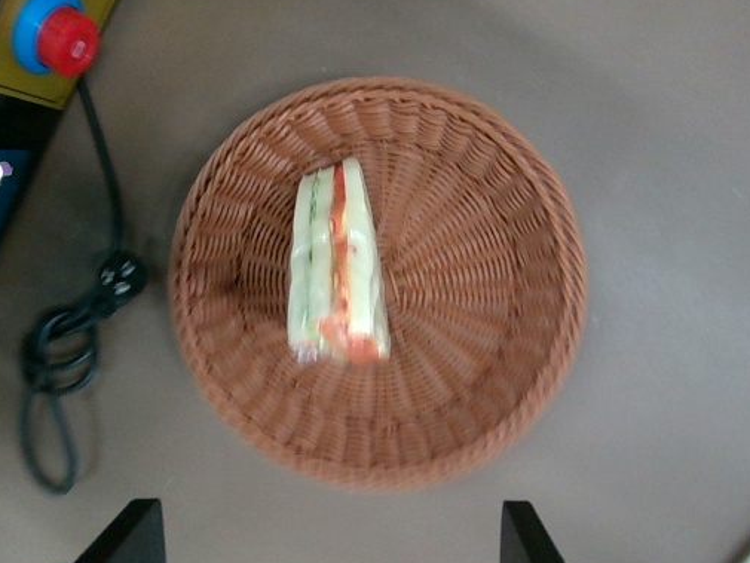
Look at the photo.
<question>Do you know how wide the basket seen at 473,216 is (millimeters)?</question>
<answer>293 millimeters wide.</answer>
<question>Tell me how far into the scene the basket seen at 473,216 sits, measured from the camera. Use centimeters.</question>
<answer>Roughly 43.2 centimeters.</answer>
